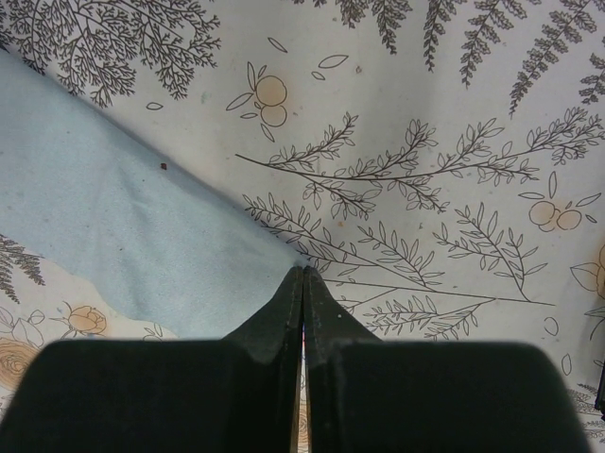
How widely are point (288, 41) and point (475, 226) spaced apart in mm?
92

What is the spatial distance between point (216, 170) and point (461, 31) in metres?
0.09

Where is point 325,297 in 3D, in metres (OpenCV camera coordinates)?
(0.006, 0.020, 0.108)

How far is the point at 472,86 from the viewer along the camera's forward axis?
0.12 metres

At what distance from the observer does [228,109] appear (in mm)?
125

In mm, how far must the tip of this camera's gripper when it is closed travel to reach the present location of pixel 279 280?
11

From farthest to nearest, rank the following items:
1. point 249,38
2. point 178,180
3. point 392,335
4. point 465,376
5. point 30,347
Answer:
point 30,347 → point 392,335 → point 178,180 → point 249,38 → point 465,376

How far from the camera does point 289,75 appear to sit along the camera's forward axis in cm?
11.9

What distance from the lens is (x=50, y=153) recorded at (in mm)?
137

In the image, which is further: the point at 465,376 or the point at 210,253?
the point at 210,253

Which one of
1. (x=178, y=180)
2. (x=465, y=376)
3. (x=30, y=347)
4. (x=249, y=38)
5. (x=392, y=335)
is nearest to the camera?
(x=465, y=376)

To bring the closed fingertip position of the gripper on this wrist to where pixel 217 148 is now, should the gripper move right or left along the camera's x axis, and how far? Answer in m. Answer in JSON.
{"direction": "left", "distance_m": 0.030}

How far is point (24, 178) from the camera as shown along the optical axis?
0.14 metres

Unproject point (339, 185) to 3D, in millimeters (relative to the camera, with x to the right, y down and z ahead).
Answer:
(12, -16, 134)

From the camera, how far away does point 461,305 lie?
0.15 metres

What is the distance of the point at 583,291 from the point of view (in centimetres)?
14.6

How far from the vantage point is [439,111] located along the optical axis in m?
0.12

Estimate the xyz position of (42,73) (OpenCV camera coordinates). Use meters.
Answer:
(-0.090, -0.053, 0.124)

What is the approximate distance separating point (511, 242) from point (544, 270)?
0.02 meters

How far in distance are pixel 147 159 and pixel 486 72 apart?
0.387ft

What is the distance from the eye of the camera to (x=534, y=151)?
0.406ft

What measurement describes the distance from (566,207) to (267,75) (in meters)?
0.12

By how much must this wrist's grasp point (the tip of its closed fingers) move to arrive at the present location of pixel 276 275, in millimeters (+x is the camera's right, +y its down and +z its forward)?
(-10, -1, 3)

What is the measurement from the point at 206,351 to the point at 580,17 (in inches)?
5.36

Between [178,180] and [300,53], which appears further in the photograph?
[178,180]

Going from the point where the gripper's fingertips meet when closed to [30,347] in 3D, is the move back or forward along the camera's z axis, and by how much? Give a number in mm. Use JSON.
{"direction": "forward", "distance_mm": 35}

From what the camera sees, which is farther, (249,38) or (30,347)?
(30,347)
